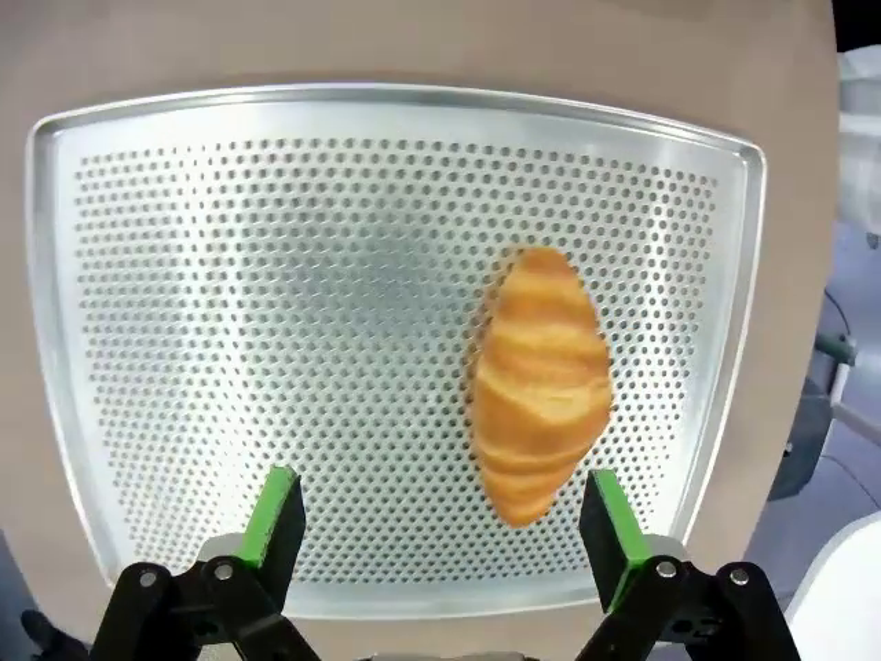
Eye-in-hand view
What's the minimum gripper opening that fits around the bread?
Options: 6.4 cm | 1.1 cm | 2.0 cm | 3.5 cm
=> 6.4 cm
What is the direct line distance between the bread @ (543, 386) and the perforated metal tray @ (264, 262)?
Options: 14.4 cm | 25.7 cm | 8.1 cm | 45.7 cm
=> 14.4 cm
Let me know the depth of the bread.
Options: 44.7 cm | 4.9 cm | 10.2 cm | 21.4 cm
=> 21.4 cm
